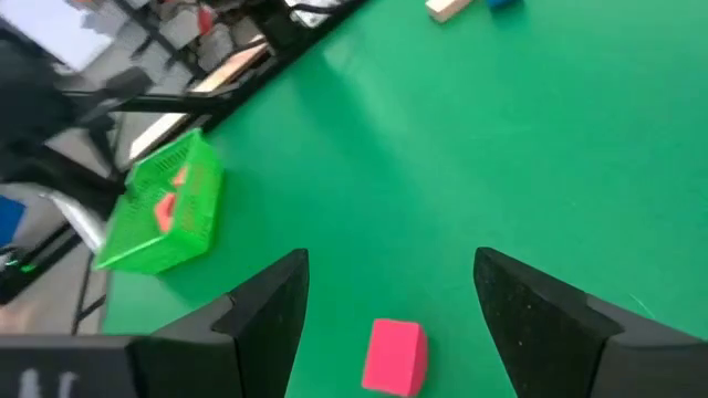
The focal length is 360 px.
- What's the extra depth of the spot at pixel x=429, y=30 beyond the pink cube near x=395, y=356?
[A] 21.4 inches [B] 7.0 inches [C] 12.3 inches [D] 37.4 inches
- B
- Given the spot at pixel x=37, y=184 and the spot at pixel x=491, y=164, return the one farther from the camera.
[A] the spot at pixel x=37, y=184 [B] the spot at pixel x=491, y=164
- A
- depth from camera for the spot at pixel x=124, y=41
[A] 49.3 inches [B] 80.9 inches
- B
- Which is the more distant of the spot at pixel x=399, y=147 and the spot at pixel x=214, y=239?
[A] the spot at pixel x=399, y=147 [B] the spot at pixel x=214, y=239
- B
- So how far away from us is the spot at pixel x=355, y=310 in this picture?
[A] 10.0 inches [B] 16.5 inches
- A
